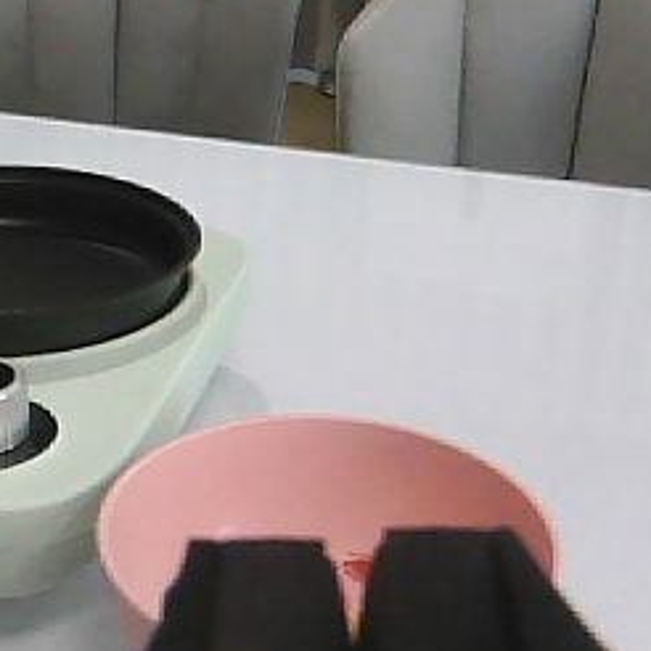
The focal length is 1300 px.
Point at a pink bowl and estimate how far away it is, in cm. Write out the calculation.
Pixel: (340, 480)
Opposite edges: (99, 538), (531, 495)
Size in the image = sqrt((531 - 99)^2 + (538 - 495)^2) = 434 px
True size: about 12.9 cm
Distance from the camera = focal length * true size / size in the image = 1300 * 12.9 / 434 = 38.6 cm
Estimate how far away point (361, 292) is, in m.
0.683
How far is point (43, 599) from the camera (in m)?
0.425
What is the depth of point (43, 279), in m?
0.533
